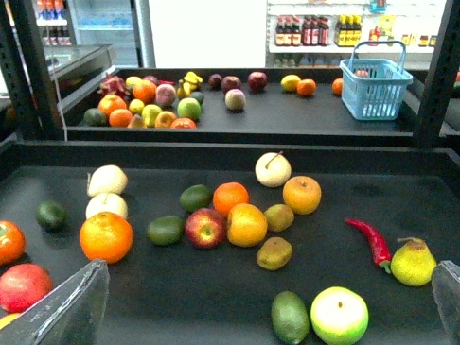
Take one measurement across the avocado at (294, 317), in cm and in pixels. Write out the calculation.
True size ≈ 5.4 cm
Edges: (272, 321), (308, 315)
Size in pixels = √((308 − 272)² + (321 − 315)²) = 36 px
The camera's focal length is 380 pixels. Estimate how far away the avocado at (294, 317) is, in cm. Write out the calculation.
Distance = focal length × true size ÷ size in pixels = 380 × 5.4 ÷ 36 = 57.0 cm
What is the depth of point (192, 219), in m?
0.76
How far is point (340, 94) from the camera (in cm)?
161.2
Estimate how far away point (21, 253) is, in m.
0.73
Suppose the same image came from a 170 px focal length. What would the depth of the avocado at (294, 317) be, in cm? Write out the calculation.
Distance = focal length × true size ÷ size in pixels = 170 × 5.4 ÷ 36 = 25.5 cm
